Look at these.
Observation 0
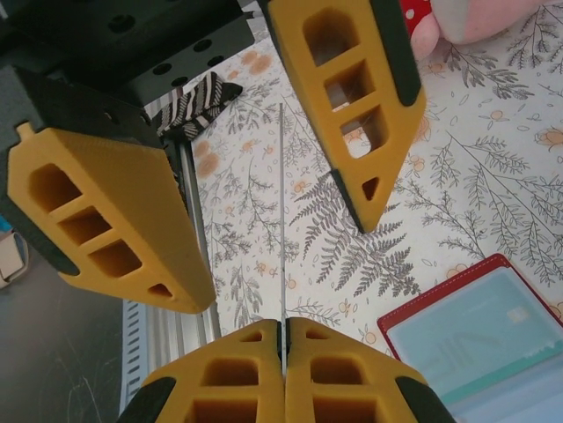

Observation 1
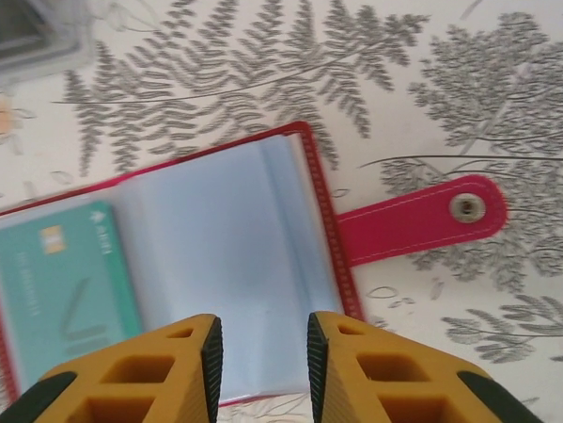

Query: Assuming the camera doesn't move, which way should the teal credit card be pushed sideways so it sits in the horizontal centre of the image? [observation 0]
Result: left
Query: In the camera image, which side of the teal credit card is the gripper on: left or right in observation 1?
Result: right
